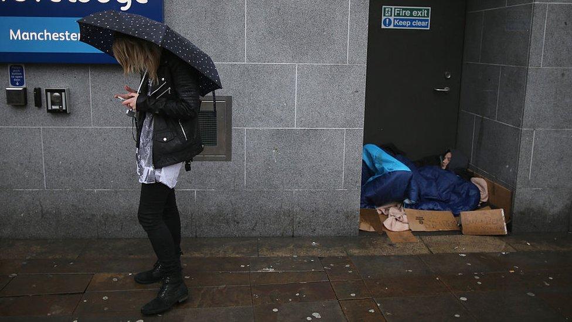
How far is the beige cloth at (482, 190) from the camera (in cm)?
628.9
